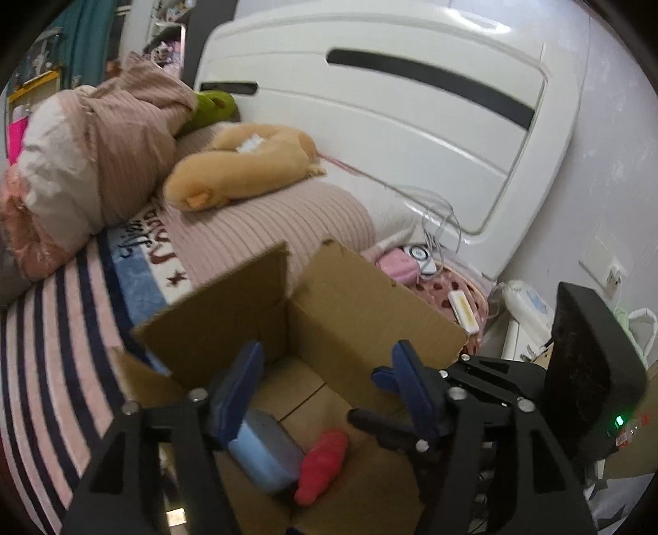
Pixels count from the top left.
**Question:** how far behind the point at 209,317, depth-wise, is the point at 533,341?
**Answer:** 9.3 inches

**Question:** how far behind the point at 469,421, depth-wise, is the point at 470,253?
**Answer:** 16.5 inches

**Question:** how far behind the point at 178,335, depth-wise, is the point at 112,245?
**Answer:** 9.4 inches

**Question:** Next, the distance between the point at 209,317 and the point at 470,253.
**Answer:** 20.1 inches

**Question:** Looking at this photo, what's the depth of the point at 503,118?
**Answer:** 12.9 inches

